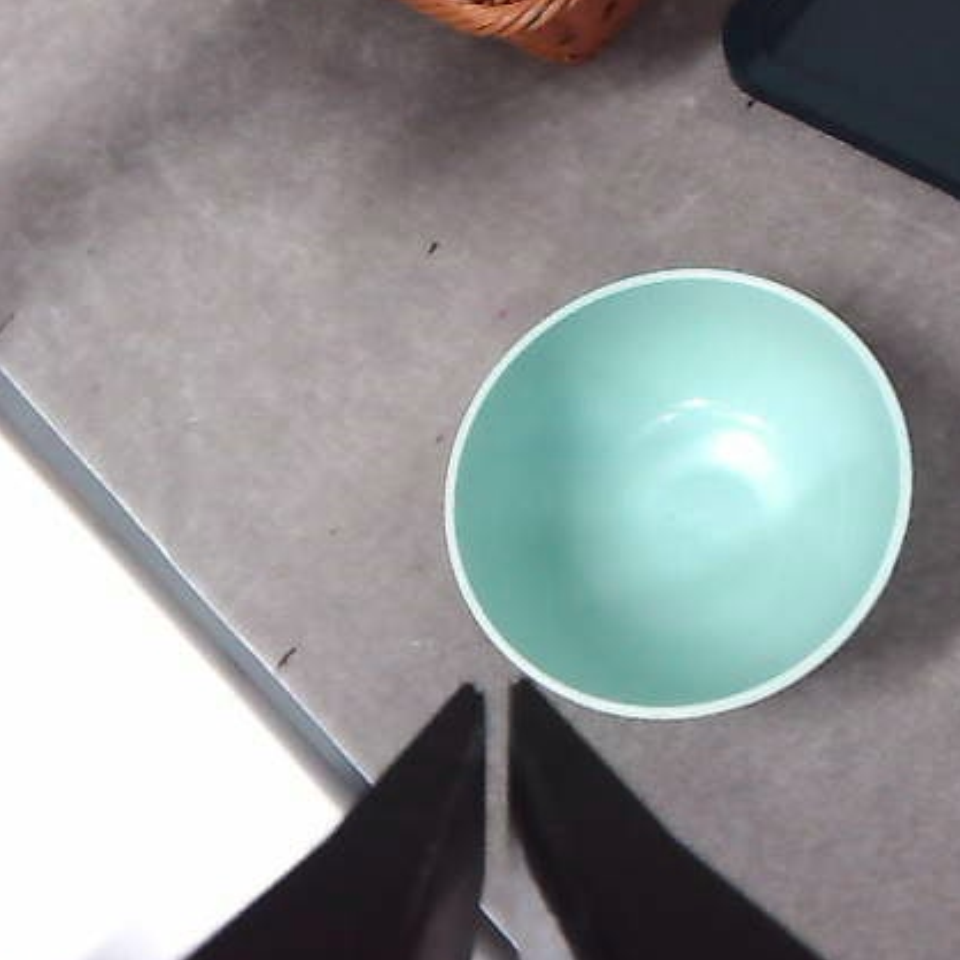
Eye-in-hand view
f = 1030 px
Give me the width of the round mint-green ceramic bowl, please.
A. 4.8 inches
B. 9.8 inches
A
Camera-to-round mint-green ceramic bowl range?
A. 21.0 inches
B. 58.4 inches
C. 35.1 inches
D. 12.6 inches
D
